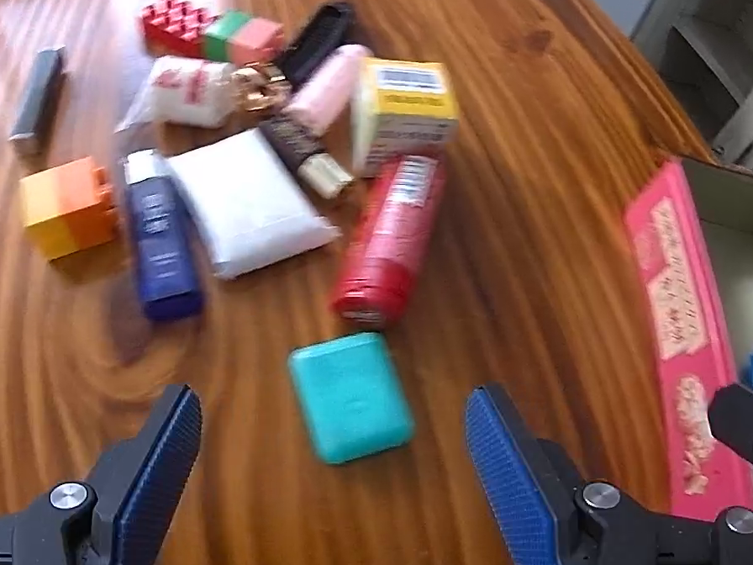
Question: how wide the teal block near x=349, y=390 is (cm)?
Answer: Approx. 4.1 cm

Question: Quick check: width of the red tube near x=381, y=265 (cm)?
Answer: Approx. 3.2 cm

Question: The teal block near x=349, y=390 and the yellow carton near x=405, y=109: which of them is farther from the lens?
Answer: The yellow carton

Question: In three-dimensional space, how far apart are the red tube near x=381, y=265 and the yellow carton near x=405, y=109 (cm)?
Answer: Approx. 7.9 cm

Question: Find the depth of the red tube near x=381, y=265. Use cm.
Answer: Approx. 22.2 cm

